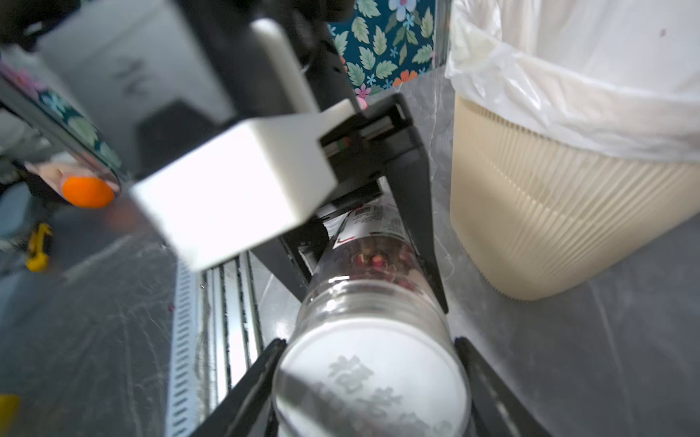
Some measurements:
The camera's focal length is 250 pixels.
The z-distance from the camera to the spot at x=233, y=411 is 2.8 in.
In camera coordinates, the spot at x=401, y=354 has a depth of 2.8 in.
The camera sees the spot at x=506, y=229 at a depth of 10.7 in.
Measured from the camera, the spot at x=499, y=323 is 13.6 in away.
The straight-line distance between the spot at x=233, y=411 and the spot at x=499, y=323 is 14.6 in.
